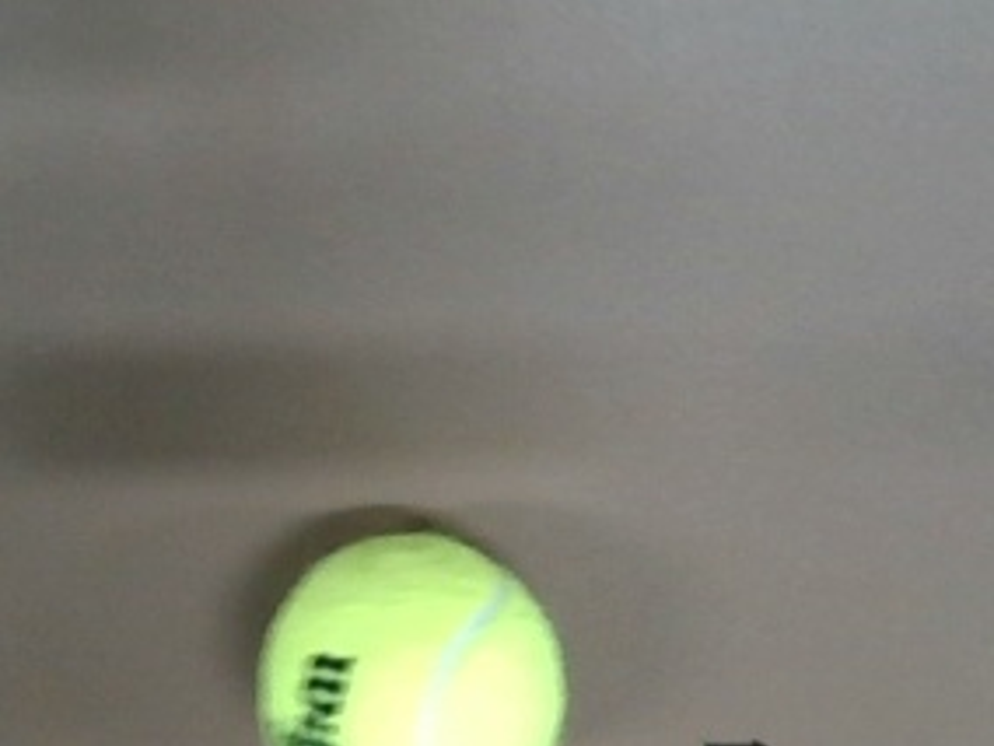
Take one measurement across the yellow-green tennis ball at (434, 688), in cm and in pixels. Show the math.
Actual size ≈ 6.7 cm
Opposite edges: (260, 688), (565, 688)
Size in pixels = 565 - 260 = 305 px
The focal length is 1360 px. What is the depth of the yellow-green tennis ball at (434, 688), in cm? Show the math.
Depth = focal length × actual size / size in pixels = 1360 × 6.7 / 305 = 29.9 cm
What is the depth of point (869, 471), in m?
0.33
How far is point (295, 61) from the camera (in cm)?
30.4
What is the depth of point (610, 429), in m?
0.33
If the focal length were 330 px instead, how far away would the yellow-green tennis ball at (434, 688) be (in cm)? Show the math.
Depth = focal length × actual size / size in pixels = 330 × 6.7 / 305 = 7.2 cm
